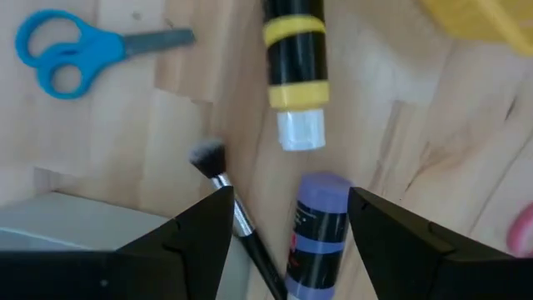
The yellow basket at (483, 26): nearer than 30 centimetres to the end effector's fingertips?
Yes
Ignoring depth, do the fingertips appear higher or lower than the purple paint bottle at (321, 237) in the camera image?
Higher
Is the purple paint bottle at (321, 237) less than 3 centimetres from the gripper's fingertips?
No
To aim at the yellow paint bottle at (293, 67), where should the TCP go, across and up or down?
Right: 0.3 centimetres and up: 4.7 centimetres
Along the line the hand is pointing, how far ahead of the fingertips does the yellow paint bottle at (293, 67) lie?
About 4.8 centimetres
